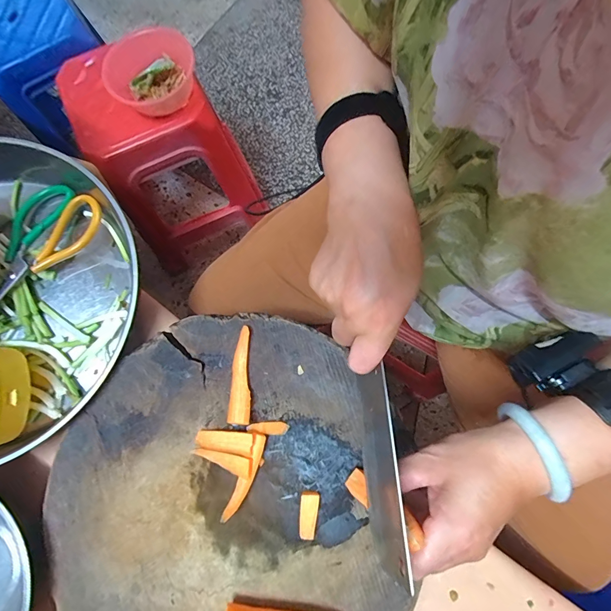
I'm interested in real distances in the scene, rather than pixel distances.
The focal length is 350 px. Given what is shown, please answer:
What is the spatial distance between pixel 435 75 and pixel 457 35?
0.02 meters

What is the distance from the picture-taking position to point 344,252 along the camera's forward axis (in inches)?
9.90

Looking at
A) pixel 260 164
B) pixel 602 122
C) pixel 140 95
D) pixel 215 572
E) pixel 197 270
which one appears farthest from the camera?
pixel 260 164

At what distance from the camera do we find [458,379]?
461mm

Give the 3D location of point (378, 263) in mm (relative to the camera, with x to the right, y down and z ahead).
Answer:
(50, -29, 241)

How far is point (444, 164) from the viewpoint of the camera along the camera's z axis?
23.3cm

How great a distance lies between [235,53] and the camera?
1.47 m

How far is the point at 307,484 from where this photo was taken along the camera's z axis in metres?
0.34

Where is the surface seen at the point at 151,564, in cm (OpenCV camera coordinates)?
(-14.3, 24.1, 32.8)

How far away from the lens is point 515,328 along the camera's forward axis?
0.37 m

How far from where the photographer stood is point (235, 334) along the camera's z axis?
0.37 meters

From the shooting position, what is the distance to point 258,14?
1.57 metres

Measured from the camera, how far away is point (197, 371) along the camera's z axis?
0.37 m

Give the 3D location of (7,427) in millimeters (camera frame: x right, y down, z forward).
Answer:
(-294, 120, 348)

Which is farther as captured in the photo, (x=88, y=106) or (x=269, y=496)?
(x=88, y=106)

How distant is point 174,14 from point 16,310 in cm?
176.6

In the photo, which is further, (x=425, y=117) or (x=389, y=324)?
(x=389, y=324)

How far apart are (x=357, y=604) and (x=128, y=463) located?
250mm

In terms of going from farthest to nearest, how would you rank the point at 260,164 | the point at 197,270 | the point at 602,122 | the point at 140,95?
the point at 260,164, the point at 197,270, the point at 140,95, the point at 602,122

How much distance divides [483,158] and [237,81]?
4.930ft

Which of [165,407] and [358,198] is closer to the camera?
[358,198]

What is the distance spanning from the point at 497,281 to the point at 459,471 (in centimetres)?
14.6

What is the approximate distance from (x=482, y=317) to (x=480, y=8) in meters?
0.27
